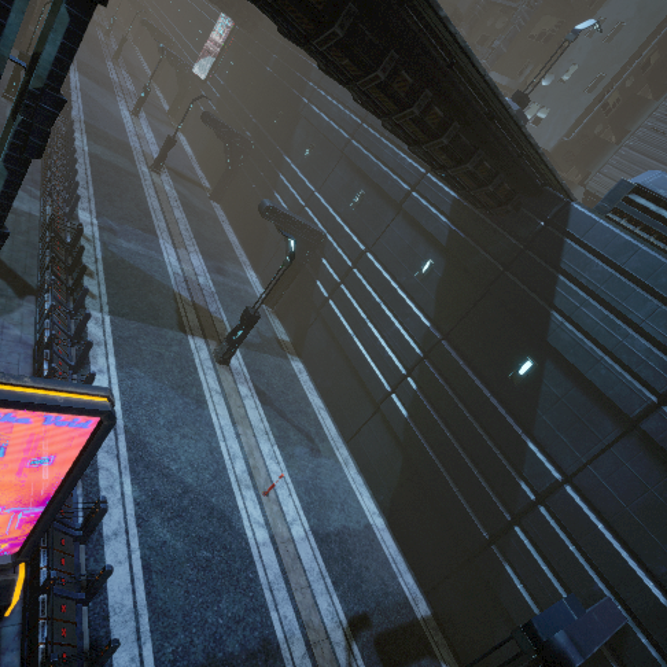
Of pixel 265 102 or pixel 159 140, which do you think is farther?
pixel 159 140

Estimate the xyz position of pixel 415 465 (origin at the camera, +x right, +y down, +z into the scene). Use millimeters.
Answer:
(2899, 4656, 15335)

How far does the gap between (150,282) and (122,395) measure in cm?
684

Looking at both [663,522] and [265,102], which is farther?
[265,102]

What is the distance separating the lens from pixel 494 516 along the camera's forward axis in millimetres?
12780

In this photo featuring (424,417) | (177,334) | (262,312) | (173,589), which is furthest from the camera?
(262,312)

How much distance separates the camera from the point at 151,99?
4328cm

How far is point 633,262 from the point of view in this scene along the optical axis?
11707 millimetres

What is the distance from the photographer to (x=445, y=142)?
11.4m

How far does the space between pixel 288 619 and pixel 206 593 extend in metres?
2.16

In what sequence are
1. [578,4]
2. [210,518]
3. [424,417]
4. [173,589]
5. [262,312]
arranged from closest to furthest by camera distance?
[173,589], [210,518], [424,417], [262,312], [578,4]

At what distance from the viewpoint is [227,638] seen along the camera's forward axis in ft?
30.9

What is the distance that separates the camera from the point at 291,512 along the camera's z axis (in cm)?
1325

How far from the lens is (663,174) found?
12559mm

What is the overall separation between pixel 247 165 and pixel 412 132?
2054 cm

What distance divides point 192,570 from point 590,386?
441 inches

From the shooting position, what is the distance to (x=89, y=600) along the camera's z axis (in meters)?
8.28

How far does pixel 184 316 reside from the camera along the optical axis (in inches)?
703

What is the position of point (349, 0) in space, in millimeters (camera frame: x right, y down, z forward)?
(333, -6654, 8755)

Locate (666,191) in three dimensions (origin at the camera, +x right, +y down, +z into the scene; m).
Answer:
(9.52, -4.05, 12.10)

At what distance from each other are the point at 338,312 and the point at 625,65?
24.0m

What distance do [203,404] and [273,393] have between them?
3.50 meters

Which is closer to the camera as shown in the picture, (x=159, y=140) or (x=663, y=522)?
(x=663, y=522)
